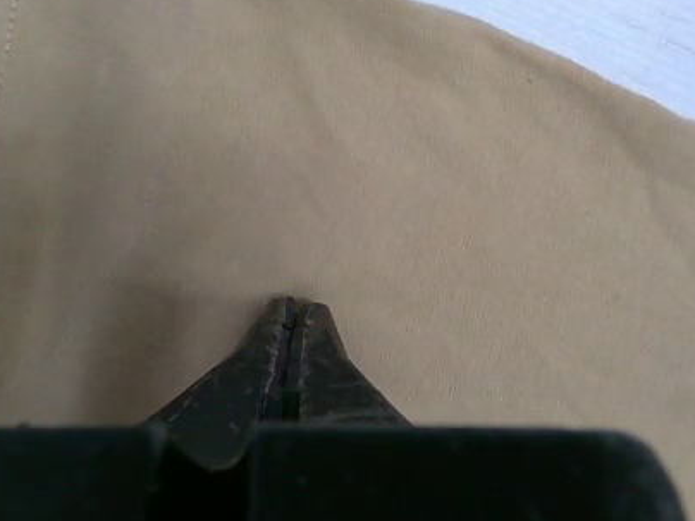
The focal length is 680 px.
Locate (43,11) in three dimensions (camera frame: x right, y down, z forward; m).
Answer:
(-0.068, -0.056, 0.147)

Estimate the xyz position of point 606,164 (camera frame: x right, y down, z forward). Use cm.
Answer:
(6.3, -2.4, 16.7)

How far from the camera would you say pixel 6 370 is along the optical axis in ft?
0.47

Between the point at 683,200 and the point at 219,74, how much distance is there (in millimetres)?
118

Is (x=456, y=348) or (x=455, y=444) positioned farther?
(x=456, y=348)

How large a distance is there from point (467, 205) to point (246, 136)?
0.177 feet

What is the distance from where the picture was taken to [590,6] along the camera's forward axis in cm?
16.5

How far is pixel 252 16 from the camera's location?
0.15 metres

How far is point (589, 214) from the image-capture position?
0.545ft

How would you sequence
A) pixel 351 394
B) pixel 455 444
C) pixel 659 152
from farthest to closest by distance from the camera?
pixel 659 152, pixel 351 394, pixel 455 444

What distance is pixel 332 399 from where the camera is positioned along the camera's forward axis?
9.1 centimetres

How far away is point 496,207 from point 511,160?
1.2 cm

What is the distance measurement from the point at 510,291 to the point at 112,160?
97 mm

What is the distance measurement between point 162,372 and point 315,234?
4.7cm

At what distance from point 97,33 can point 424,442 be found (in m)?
0.14

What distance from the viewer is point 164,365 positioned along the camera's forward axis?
152mm

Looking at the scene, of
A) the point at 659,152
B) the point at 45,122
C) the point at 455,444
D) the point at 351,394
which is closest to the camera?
the point at 455,444

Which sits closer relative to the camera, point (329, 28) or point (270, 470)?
point (270, 470)

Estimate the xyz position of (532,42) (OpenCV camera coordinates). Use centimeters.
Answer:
(4.5, -5.3, 16.3)

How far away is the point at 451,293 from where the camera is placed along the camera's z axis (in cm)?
16.0

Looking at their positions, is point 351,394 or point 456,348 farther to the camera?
point 456,348

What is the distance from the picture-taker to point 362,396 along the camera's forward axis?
0.305ft

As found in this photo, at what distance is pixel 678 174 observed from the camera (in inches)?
6.66
